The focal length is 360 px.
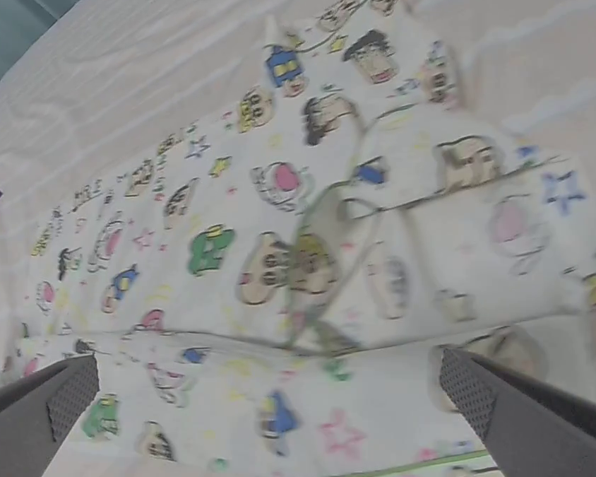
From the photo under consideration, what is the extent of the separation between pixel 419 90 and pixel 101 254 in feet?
1.167

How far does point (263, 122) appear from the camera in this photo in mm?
324

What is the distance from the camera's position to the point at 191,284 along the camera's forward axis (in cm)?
29.6

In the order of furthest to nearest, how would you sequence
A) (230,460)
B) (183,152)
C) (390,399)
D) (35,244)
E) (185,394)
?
(35,244)
(183,152)
(185,394)
(230,460)
(390,399)

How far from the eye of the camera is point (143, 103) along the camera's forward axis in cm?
45.2

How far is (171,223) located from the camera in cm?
33.6

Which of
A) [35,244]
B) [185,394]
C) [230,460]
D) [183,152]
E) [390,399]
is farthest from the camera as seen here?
[35,244]

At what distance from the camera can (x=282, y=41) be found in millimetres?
320

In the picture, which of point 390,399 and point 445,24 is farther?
point 445,24

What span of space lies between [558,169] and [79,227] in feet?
1.572

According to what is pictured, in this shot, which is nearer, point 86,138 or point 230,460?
point 230,460

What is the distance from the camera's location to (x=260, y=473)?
213mm

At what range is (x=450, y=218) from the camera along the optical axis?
0.706 ft

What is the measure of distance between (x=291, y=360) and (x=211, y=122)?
9.95 inches

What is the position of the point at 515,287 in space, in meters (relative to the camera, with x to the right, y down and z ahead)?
(0.120, 0.029, 0.189)

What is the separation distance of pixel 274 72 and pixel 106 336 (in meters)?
0.294

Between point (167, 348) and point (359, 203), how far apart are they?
0.185 metres

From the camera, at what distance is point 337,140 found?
0.272 m

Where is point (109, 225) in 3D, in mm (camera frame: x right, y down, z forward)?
(-214, -11, 384)

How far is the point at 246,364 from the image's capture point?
235mm

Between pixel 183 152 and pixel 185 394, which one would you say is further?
pixel 183 152

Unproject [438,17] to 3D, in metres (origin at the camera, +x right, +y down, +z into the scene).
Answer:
(0.128, -0.186, 0.273)

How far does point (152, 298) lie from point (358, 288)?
0.186 m
